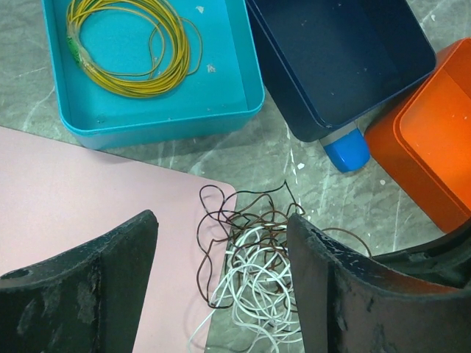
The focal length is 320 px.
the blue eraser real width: 4.4 cm
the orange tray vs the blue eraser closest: The blue eraser
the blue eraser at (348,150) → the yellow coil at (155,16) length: 26.0 cm
